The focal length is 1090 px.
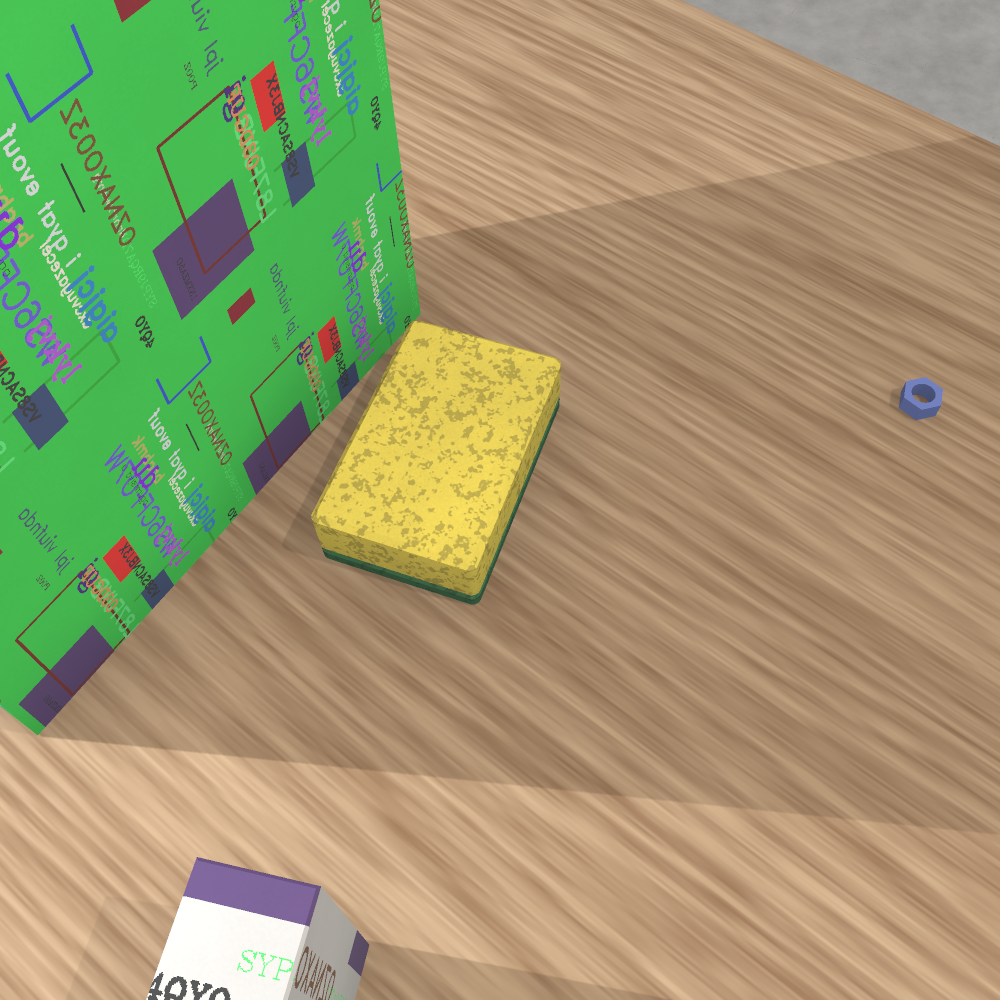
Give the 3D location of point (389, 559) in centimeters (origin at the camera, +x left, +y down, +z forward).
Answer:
(3.5, 1.9, 34.8)

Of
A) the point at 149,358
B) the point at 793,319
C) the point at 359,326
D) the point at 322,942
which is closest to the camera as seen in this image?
the point at 322,942

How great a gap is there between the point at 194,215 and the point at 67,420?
2.43 inches

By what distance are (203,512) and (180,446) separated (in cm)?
3.5

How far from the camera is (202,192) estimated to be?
280 millimetres

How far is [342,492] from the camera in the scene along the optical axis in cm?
34.7

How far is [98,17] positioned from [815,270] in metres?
0.286

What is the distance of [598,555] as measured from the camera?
1.195 ft

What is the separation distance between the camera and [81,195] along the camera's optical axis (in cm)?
24.6

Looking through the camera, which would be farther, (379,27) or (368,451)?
(368,451)

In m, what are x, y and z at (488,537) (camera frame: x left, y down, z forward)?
(0.004, 0.012, 0.339)

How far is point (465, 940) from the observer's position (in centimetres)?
30.4

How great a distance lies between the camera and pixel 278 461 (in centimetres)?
38.0

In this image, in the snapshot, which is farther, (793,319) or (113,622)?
(793,319)

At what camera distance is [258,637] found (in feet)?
1.155

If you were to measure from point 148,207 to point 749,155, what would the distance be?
280 mm

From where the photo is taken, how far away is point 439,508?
0.343 m
